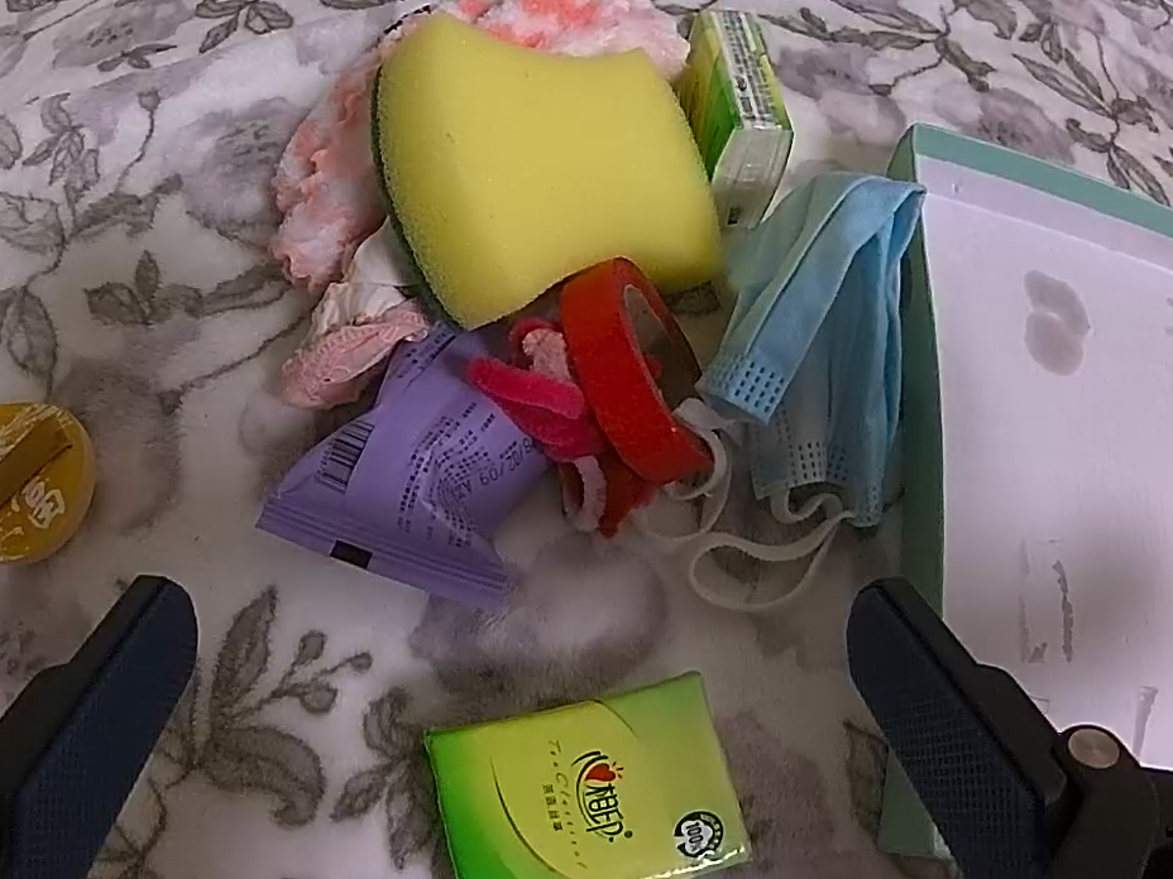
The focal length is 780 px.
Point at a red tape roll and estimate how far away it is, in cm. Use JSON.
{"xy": [616, 317], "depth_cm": 18.0}
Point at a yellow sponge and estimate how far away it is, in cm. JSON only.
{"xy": [523, 168], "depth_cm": 17.6}
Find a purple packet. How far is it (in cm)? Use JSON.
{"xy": [411, 488], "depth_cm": 17.4}
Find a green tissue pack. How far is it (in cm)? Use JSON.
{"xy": [587, 801], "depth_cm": 14.4}
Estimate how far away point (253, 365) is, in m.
0.23
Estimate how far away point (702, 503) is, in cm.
20.4
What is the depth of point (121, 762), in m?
0.08
